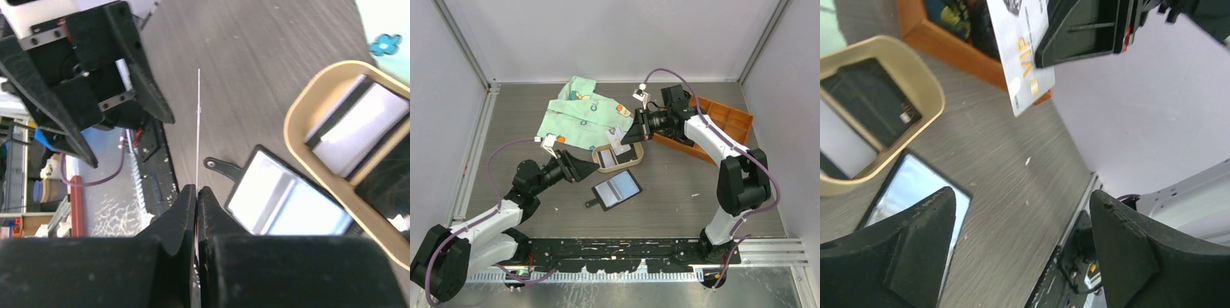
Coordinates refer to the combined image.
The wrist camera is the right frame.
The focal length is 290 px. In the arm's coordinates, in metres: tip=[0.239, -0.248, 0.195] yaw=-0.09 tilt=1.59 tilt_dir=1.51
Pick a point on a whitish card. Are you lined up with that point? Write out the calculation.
Whitish card: pixel (1022, 56)
Going straight down, the gripper lands at: (854, 273)
Error right in the image ≈ -0.022 m, after correcting for the viewing angle (in raw pixels, the point is right of the landing spot)
Error up in the image ≈ 0.092 m
Image right, in the arm's axes = (cos(yaw), sin(yaw)) = (cos(-0.09), sin(-0.09)) = (0.996, -0.090)
Image up, in the arm's axes = (-sin(yaw), cos(yaw)) = (0.090, 0.996)
Move = error right × image right + error up × image up = -0.022 × (0.996, -0.090) + 0.092 × (0.090, 0.996) = (-0.014, 0.094) m
New position = tip + move = (0.239, -0.248) + (-0.014, 0.094) = (0.225, -0.154) m
Distance to move = √((-0.014)² + 0.094²) = 0.095 m
Lined up (within 0.02 m)? 0.095 ≥ 0.02, so no
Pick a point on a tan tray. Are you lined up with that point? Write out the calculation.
Tan tray: pixel (934, 93)
Going straight down, the gripper lands at: (854, 273)
Error right in the image ≈ -0.008 m, after correcting for the viewing angle (in raw pixels, the point is right of the landing spot)
Error up in the image ≈ 0.204 m
Image right, in the arm's axes = (cos(yaw), sin(yaw)) = (cos(-0.09), sin(-0.09)) = (0.996, -0.090)
Image up, in the arm's axes = (-sin(yaw), cos(yaw)) = (0.090, 0.996)
Move = error right × image right + error up × image up = -0.008 × (0.996, -0.090) + 0.204 × (0.090, 0.996) = (0.010, 0.204) m
New position = tip + move = (0.239, -0.248) + (0.010, 0.204) = (0.249, -0.044) m
Distance to move = √(0.010² + 0.204²) = 0.204 m
Lined up (within 0.02 m)? 0.204 ≥ 0.02, so no
